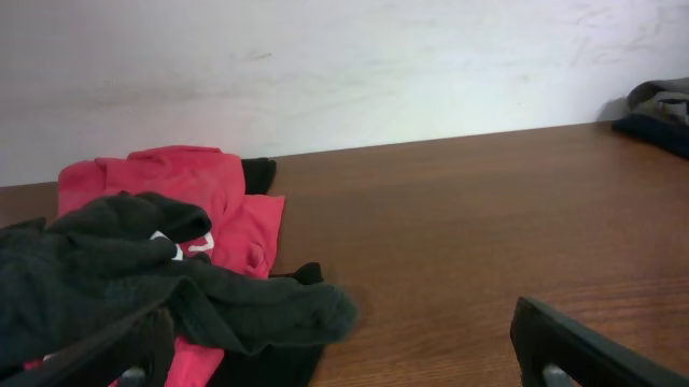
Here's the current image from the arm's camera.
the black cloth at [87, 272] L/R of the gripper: left
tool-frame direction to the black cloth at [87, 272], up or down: down
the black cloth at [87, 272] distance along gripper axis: 118 mm
